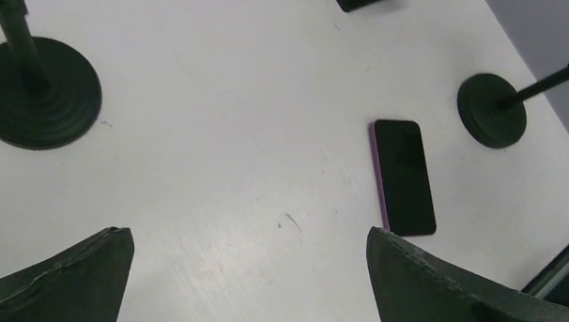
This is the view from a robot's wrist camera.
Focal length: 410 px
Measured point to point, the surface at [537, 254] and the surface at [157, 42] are 56.1cm apart.
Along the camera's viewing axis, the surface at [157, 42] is 44.7cm out.
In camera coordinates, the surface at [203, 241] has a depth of 40.1cm.
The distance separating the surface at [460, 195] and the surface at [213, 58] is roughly 35.9cm.
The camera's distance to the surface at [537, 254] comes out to 57.0cm.
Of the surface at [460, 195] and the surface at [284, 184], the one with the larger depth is the surface at [460, 195].
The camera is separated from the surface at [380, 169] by 49.9cm.
